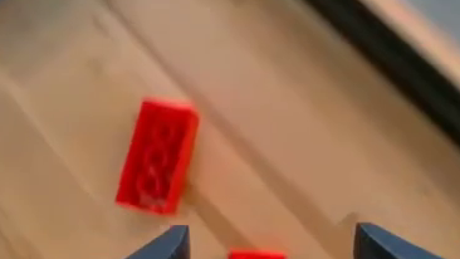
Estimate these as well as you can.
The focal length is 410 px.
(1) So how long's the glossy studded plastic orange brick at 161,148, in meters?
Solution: 0.064 m
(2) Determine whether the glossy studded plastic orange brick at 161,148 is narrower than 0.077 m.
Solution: yes
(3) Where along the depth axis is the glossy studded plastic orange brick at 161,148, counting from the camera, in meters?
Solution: 0.237 m
